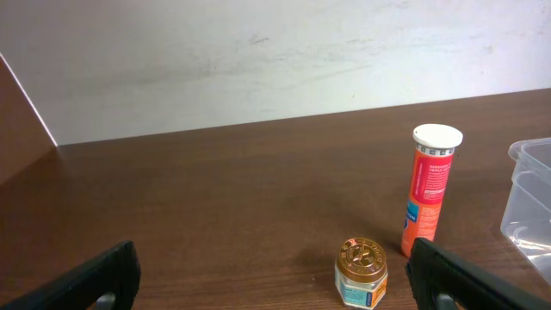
tell me up or down in the wrist image to point at the small gold-lidded jar located at (360,263)
down
My fingers vs the white cap located at (435,136): how far apart, left to right, in millimetres?
125mm to the right
In which direction and by how much should the end effector translate sideways to align with the small gold-lidded jar located at (360,263), in millimetres?
67mm to the right
Please estimate how far the small gold-lidded jar located at (360,263) lies ahead of the gripper tips along its pointing axis. Report lengths in millimetres.
90mm
Ignoring left-right and up-down, how far ahead of the fingers along the gripper's axis is the white cap located at (435,136), in millimetres?
133mm
